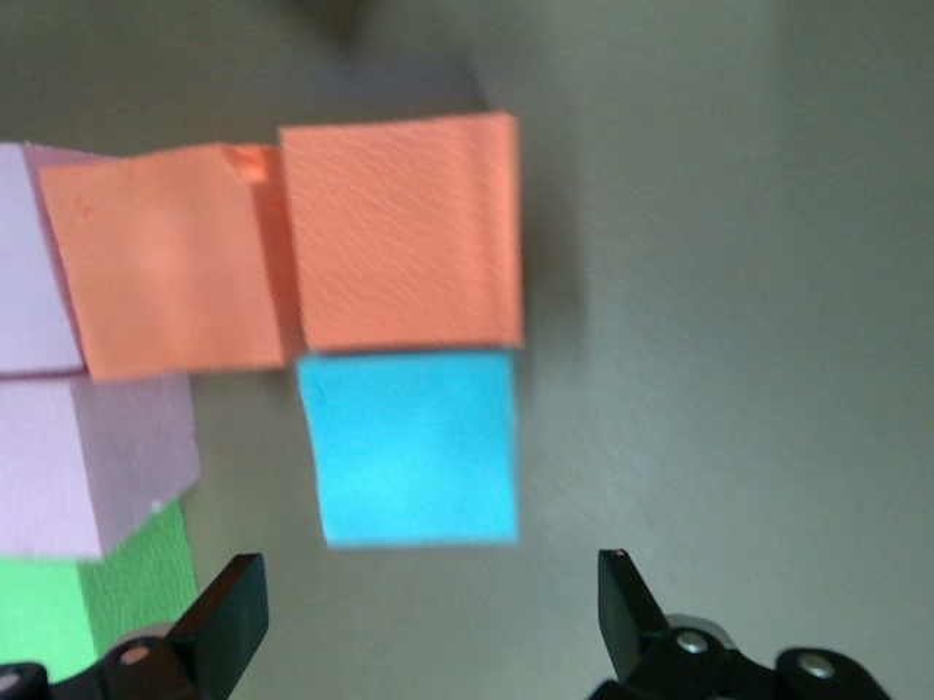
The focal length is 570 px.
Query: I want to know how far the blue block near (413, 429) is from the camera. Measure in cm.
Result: I'd say 16 cm.
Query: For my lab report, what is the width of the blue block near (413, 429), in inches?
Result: Around 2 in across.
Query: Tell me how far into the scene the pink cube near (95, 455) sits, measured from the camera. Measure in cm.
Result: Depth: 17 cm.
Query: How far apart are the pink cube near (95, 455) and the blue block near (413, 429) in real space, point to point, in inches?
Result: I get 4 in.
